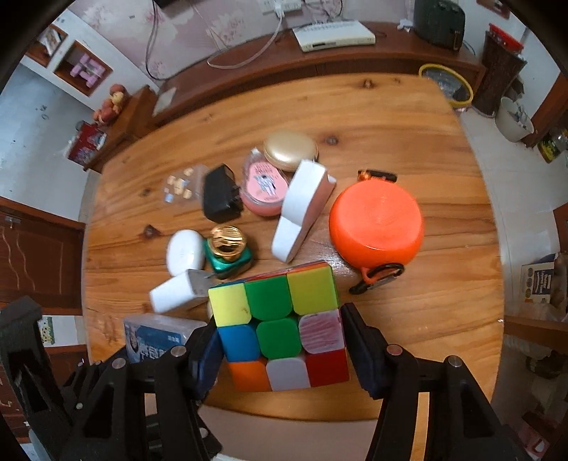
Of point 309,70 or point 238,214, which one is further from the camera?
point 309,70

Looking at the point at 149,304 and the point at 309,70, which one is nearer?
the point at 149,304

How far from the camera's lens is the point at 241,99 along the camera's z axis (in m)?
0.26

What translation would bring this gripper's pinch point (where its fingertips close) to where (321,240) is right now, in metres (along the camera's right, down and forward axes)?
(0.029, -0.045, 0.069)

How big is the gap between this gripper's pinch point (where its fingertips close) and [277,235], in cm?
6.8

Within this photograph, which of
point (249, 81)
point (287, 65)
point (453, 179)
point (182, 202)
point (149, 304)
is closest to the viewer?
point (453, 179)

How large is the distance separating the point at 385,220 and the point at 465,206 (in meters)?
0.12

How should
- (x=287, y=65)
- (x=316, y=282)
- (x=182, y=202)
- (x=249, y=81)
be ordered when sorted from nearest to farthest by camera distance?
(x=316, y=282) < (x=182, y=202) < (x=287, y=65) < (x=249, y=81)

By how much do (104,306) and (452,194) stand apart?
0.52m

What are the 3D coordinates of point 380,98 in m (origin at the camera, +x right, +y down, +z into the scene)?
(0.115, -0.187, 0.204)

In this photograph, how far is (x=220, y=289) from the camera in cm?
8.9

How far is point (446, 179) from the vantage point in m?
0.17

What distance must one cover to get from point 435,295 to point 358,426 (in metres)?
0.15

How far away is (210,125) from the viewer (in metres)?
0.26

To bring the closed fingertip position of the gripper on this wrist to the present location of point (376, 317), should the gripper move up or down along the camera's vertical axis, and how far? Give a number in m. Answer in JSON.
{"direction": "down", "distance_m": 0.022}

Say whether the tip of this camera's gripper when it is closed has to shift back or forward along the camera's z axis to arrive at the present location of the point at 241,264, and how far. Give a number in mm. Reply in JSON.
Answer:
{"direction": "forward", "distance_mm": 64}

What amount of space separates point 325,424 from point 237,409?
0.317ft

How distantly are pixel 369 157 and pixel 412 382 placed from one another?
0.20m

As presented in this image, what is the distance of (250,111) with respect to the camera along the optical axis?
0.811 feet

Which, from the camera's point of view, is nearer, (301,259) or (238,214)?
(301,259)

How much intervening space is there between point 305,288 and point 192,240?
0.554 ft

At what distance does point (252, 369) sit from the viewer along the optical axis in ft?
0.28

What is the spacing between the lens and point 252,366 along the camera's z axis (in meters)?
0.09

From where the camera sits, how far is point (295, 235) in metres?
0.17

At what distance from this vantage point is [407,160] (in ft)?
0.61

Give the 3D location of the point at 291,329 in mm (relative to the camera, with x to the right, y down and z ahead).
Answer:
(1, 32, 85)

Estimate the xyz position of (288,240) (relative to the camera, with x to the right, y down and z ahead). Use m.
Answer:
(0.001, -0.008, 0.176)
